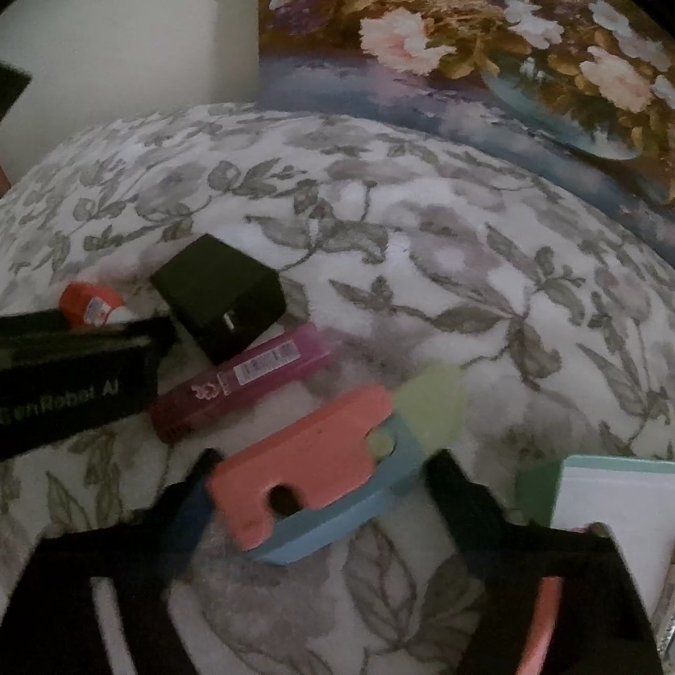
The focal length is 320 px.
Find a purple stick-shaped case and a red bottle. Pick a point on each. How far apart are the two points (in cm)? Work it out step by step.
Purple stick-shaped case: at (239, 383), depth ≈ 12.0 cm
Red bottle: at (89, 308), depth ≈ 13.1 cm
Offset across the image ≈ 9.6 cm
Depth offset = 13.1 − 12.0 = 1.1 cm
Total distance = √(offset across the image² + depth offset²) = √(9.6² + 1.1²) = 9.7 cm
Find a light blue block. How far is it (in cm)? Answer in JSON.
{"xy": [343, 514], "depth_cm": 9.3}
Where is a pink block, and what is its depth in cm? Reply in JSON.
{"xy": [312, 456], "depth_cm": 9.9}
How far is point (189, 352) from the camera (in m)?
0.14
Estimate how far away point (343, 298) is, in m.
0.15
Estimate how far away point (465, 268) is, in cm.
15.4
